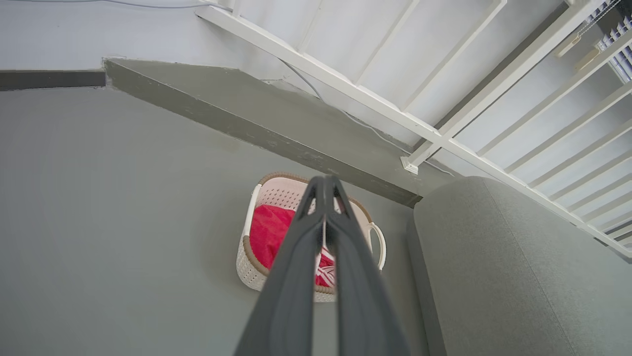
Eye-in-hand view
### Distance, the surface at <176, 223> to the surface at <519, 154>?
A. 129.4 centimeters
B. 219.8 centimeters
A. 129.4 centimeters

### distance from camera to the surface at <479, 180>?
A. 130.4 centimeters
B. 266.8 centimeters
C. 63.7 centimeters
C. 63.7 centimeters

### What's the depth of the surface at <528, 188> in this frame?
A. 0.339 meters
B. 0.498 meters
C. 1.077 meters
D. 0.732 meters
C. 1.077 meters

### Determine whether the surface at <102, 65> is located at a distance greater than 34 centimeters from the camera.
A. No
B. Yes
B. Yes

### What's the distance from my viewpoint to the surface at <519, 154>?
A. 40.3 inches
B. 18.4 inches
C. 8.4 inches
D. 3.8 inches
A. 40.3 inches

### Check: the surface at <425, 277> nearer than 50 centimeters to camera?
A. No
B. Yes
A. No

